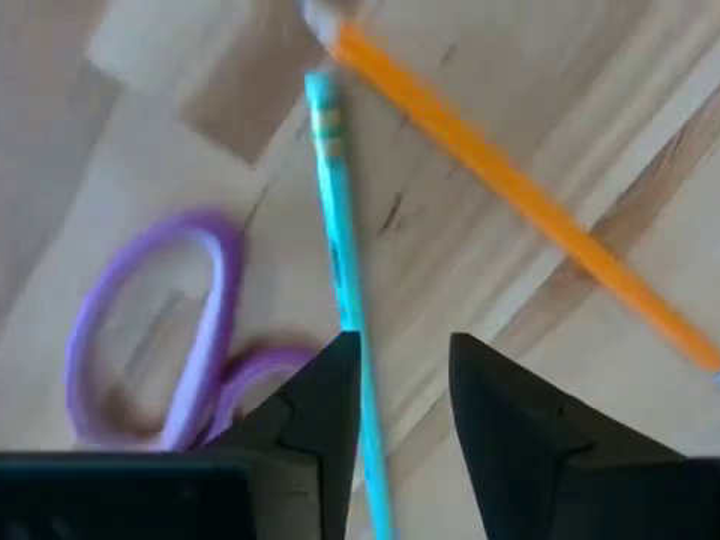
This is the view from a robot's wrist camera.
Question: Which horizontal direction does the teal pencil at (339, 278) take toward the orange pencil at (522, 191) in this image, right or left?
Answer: right

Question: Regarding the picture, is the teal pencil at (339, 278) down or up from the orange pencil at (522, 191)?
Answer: down

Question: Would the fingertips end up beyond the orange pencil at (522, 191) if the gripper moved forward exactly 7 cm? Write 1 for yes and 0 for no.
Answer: 1

